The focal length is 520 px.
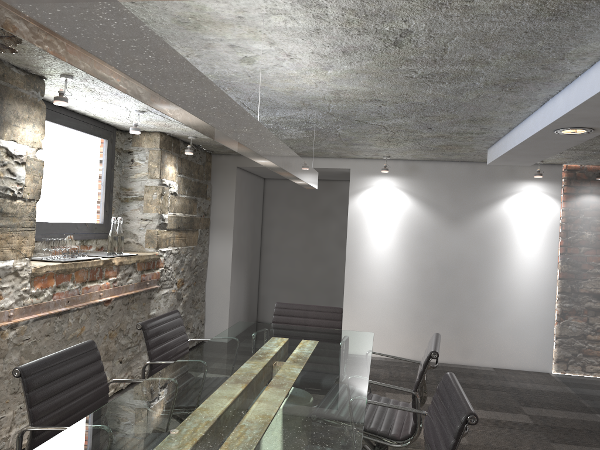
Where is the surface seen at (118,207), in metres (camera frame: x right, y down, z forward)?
(-1.62, -0.15, 4.63)

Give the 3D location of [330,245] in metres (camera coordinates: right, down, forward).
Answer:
(0.42, 0.28, 7.09)

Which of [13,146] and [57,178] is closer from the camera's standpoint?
[13,146]

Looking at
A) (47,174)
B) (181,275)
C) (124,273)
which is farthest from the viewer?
(181,275)

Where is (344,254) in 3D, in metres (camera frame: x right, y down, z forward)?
(0.60, 0.39, 7.07)

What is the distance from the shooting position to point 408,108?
10.7ft

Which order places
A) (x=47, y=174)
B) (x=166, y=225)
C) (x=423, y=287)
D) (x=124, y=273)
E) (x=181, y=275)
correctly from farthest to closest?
(x=423, y=287) > (x=181, y=275) > (x=166, y=225) > (x=124, y=273) > (x=47, y=174)

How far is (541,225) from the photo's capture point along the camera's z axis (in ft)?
17.6

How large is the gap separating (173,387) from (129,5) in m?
1.46

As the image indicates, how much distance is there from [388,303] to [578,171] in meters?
2.27

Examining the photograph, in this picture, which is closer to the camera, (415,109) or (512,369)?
(415,109)

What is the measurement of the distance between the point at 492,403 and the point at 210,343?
265cm

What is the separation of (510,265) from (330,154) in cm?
221

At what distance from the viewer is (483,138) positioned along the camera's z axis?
414 cm

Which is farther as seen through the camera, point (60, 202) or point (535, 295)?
point (535, 295)

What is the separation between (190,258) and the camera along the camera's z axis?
5374 mm

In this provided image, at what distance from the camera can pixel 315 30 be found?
6.71 feet

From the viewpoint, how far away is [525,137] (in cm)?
336

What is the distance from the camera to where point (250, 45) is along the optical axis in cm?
225

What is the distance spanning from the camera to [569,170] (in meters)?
5.15

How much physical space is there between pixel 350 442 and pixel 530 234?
441 centimetres

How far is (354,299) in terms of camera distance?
5677 mm

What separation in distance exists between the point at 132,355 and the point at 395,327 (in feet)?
9.07
